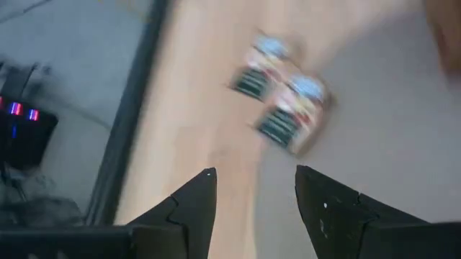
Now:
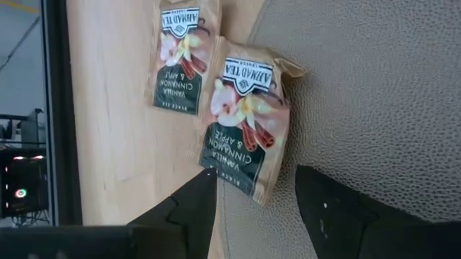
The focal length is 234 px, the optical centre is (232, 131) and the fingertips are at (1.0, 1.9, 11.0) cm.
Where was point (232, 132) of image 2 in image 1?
[286, 113]
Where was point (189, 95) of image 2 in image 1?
[262, 89]
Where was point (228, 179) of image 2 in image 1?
[275, 138]
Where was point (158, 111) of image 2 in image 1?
[236, 92]
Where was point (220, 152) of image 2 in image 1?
[274, 121]
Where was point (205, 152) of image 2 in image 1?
[264, 120]
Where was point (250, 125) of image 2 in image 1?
[299, 112]
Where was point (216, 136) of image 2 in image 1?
[274, 113]
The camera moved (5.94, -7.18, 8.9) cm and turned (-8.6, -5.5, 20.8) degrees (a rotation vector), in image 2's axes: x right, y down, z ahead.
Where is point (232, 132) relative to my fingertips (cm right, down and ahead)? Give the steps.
Same point in image 1: (286, 113)
Lens distortion: small
With the camera's turn undone = (286, 113) rotated by (8.6, 5.5, -20.8) degrees = (295, 53)
Parallax in y = 53 - 132 = -79 px
Pixels from centre = 53 - 131 = -78 px
Depth = (focal length * move down - pixels from centre * move ahead) / parallax = (234 * (-7.18) - (-78) * 8.9) / (-79) = (-1680.12 - (-694.2)) / (-79) = -985.92 / (-79) = 12.5 cm
Right of the camera = (x - centre x) * depth / focal length = (232 - 232) * 12.5 / 234 = 0.0 cm
Down from the camera = (y - centre y) * depth / focal length = (132 - 131) * 12.5 / 234 = 0.1 cm
Offset = (right, down, depth) - fingertips = (0.0, 0.1, 12.5) - (1.0, 1.9, 11.0) = (-1.0, -1.8, 1.5) cm
Between the fingers? no
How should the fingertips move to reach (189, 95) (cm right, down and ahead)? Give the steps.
Same point in image 1: (262, 89)
Lens distortion: small
With the camera's turn undone = (262, 89) rotated by (8.6, 5.5, -20.8) degrees = (262, 39)
Parallax in x = 262 - 189 = 73 px
Pixels from centre = 262 - 232 = 30 px
Depth = (focal length * move right - pixels from centre * move ahead) / parallax = (234 * 5.94 - 30 * 8.9) / 73 = (1389.96 - 267) / 73 = 1122.96 / 73 = 15.4 cm
Right of the camera = (x - centre x) * depth / focal length = (189 - 232) * 15.4 / 234 = -2.8 cm
Down from the camera = (y - centre y) * depth / focal length = (95 - 131) * 15.4 / 234 = -2.4 cm
Offset = (right, down, depth) - fingertips = (-2.8, -2.4, 15.4) - (1.0, 1.9, 11.0) = (-3.8, -4.3, 4.4) cm
Between the fingers? no
